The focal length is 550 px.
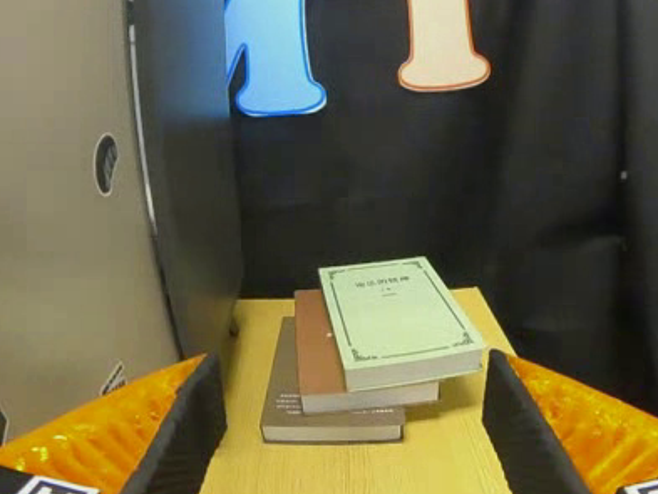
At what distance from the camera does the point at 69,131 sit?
10.82 inches

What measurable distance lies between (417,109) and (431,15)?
177 mm

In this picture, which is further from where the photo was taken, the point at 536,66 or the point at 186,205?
the point at 536,66

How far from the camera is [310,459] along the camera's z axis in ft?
1.835

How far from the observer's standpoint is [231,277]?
68.4cm

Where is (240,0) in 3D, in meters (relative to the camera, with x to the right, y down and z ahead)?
(-0.144, -0.428, 0.745)

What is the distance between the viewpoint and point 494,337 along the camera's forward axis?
76.5 centimetres

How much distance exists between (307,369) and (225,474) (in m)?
0.174

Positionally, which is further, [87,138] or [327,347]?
[327,347]

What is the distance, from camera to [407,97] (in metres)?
0.822

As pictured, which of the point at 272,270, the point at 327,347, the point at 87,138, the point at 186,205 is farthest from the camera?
the point at 272,270

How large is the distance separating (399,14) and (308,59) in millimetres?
169

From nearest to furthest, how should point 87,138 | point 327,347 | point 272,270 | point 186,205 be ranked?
1. point 87,138
2. point 186,205
3. point 327,347
4. point 272,270

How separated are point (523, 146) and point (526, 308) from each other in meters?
0.342

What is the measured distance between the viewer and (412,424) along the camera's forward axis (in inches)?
23.74

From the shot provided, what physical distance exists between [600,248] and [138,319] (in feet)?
2.449

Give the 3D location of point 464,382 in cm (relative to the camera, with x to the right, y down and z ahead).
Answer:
(17.1, 20.5, 66.5)

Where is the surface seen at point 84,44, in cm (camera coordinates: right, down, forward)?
(-15.3, -13.3, 28.2)

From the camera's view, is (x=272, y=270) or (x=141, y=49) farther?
(x=272, y=270)

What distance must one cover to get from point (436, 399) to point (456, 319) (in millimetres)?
113

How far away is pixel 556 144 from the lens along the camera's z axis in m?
0.814

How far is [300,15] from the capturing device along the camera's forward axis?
0.763 metres

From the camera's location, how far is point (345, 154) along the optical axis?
2.805 ft
